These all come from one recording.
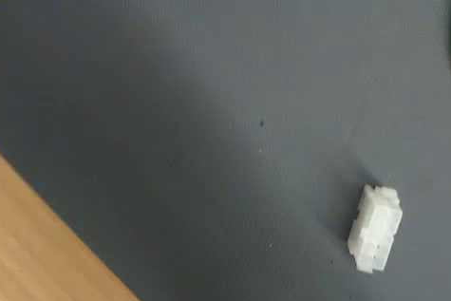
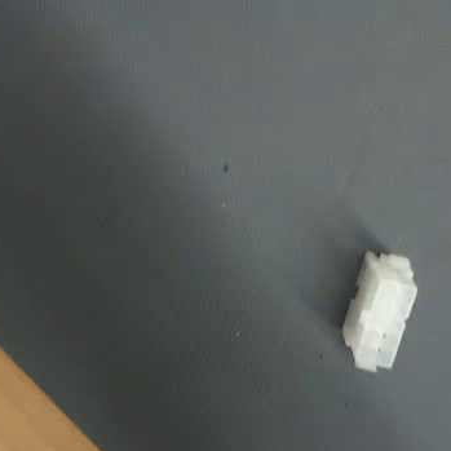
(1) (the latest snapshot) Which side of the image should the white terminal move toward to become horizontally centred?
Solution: left
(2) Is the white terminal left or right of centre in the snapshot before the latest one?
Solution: right
